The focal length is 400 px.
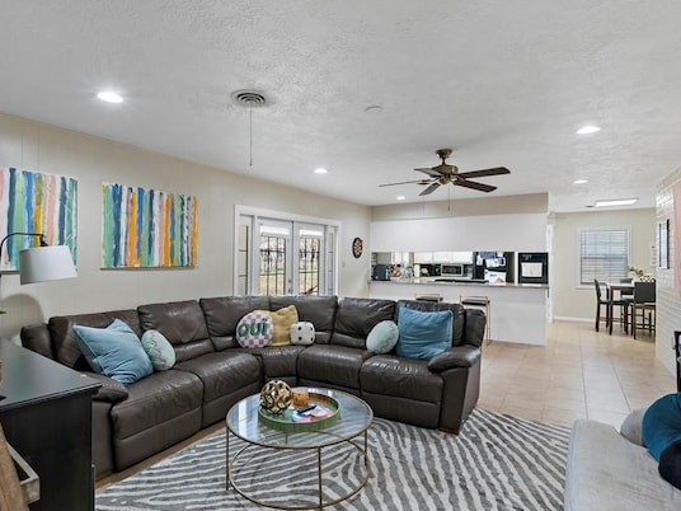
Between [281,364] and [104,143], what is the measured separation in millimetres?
2633

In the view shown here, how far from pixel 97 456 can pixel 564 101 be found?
3810mm

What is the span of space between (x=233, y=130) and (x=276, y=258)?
269cm

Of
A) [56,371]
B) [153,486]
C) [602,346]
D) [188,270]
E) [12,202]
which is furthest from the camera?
[602,346]

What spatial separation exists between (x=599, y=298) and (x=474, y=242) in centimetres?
278

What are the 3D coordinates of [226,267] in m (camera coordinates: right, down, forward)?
(-1.40, 0.15, 4.86)

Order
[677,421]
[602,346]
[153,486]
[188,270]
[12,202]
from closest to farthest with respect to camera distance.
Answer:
[677,421] → [153,486] → [12,202] → [188,270] → [602,346]

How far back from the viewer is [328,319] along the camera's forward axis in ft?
14.9

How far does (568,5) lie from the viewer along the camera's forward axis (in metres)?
1.72

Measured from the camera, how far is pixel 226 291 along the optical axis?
192 inches

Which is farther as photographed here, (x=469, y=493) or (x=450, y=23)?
(x=469, y=493)

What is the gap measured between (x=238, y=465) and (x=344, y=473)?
72 cm

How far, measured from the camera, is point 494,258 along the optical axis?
285 inches

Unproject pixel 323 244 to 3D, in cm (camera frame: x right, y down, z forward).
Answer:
(-30, -19, 686)

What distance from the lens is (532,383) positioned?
4.59 metres

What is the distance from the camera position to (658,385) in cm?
455

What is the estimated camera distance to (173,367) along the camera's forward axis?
3.28 meters

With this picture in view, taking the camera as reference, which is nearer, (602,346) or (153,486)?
(153,486)

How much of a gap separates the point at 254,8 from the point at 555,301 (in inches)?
366

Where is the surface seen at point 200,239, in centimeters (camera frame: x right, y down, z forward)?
(-160, -18, 451)

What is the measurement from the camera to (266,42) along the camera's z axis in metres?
1.98

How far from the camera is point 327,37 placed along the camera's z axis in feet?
6.36
